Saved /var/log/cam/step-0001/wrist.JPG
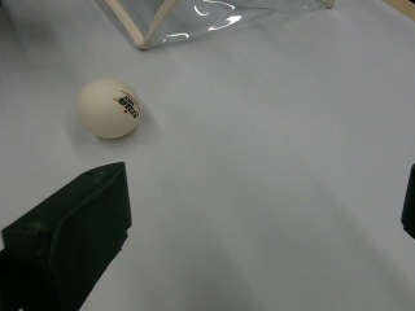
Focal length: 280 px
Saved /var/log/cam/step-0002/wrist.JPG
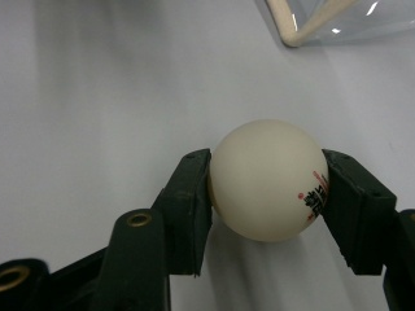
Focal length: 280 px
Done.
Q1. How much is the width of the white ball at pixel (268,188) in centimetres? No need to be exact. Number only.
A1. 3

